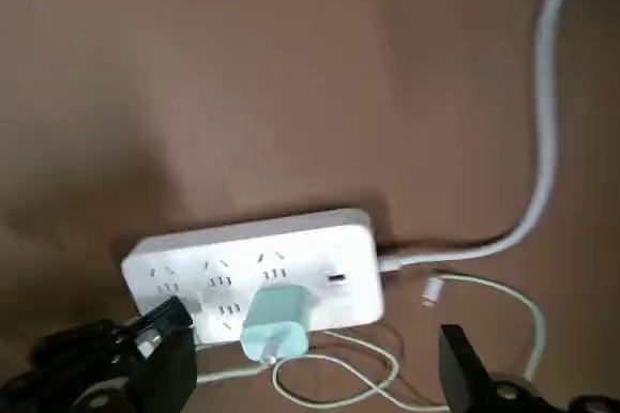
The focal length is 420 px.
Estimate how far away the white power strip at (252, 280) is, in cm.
31.6
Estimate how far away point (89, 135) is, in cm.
28.9
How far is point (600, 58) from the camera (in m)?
0.271
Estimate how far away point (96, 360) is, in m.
0.261
